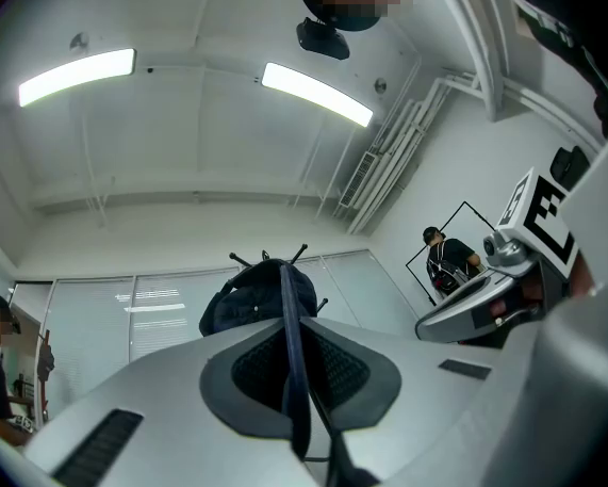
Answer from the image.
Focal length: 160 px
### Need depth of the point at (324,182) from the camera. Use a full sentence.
The estimated depth of the point at (324,182) from the camera is 2.29 m.

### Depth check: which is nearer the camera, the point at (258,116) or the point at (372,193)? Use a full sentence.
Between the point at (258,116) and the point at (372,193), the one more in the foreground is the point at (258,116).

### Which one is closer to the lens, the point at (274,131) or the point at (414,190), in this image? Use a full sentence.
In the depth comparison of the point at (274,131) and the point at (414,190), the closer one is the point at (274,131).

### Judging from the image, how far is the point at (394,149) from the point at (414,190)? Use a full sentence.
Going straight from the point at (394,149) to the point at (414,190) covers 0.70 m.

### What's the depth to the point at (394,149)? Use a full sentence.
The range from the camera to the point at (394,149) is 1.88 m.

